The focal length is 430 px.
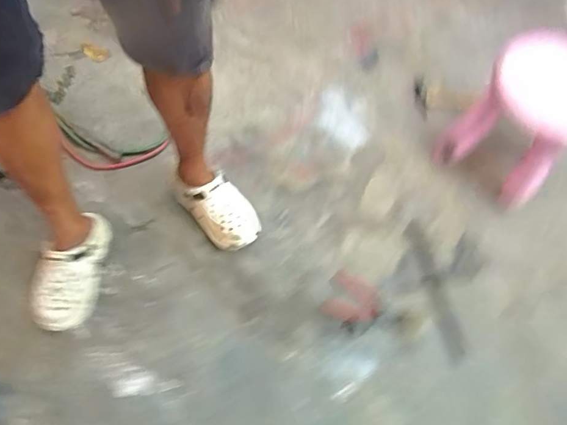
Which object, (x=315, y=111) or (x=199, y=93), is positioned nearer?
(x=199, y=93)

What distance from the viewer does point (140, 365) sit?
34.43 inches

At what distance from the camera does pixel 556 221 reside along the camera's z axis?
124.4 centimetres

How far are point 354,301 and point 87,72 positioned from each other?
3.261 ft

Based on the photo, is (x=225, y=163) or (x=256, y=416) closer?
(x=256, y=416)

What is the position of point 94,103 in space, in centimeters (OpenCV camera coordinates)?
(-53.9, -30.8, 119.6)

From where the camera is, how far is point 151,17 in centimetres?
64.3

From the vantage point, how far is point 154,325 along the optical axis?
2.975 ft

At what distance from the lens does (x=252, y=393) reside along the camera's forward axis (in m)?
0.896

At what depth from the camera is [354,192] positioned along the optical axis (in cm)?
119.3

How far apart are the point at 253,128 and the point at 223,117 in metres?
0.090

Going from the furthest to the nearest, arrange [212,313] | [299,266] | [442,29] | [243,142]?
[442,29]
[243,142]
[299,266]
[212,313]

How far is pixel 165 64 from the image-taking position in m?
0.700

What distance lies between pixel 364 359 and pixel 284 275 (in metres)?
0.268

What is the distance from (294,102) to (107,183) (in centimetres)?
58.0

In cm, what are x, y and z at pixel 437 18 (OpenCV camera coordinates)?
(48.9, -62.3, 156.0)

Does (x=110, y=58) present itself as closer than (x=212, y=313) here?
No

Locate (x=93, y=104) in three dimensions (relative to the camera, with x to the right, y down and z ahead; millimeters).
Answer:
(-544, -307, 1194)

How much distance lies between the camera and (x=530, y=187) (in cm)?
111.1

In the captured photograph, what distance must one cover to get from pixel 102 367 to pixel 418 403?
2.353 feet

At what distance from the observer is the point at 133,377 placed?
864mm

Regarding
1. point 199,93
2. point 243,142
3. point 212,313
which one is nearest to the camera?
point 199,93

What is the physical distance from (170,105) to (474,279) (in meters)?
0.848
